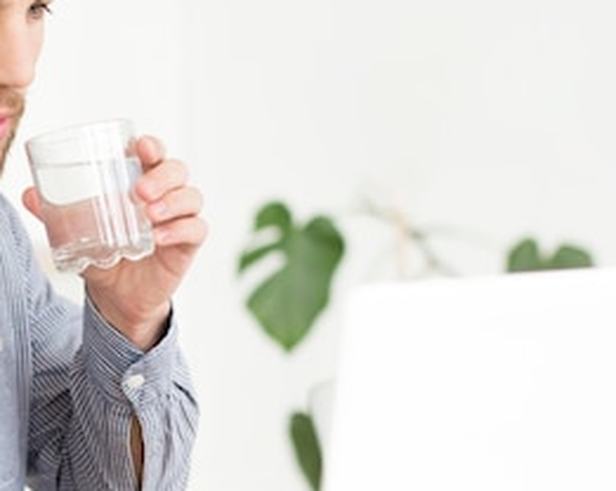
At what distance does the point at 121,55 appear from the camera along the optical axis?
411 centimetres

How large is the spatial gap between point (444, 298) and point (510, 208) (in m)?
2.88

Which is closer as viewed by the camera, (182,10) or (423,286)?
(423,286)

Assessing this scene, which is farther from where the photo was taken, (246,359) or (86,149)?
(246,359)

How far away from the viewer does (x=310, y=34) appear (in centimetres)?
409

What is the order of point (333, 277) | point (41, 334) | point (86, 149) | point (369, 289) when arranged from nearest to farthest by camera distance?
point (369, 289) < point (86, 149) < point (41, 334) < point (333, 277)

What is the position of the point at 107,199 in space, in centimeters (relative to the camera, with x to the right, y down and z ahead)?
(-16, -4, 156)

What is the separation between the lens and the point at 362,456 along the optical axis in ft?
3.31

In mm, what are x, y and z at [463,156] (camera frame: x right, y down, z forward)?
(301, -171, 3919)

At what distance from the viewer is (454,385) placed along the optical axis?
3.42 feet

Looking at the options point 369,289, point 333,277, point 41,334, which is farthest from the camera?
point 333,277

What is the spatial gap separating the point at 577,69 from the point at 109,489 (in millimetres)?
2181

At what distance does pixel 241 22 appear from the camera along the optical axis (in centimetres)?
420

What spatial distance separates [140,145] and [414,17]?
2437mm

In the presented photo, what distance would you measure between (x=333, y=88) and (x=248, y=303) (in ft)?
2.24

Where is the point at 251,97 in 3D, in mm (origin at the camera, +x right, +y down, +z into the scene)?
(-118, -308, 4199)

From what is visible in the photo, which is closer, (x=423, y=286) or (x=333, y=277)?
(x=423, y=286)

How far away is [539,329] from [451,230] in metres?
2.86

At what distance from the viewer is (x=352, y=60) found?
404 centimetres

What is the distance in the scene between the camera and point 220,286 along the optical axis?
426 cm

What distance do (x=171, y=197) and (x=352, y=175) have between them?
2486 mm

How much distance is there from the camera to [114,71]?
410 cm

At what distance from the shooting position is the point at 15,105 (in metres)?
1.66
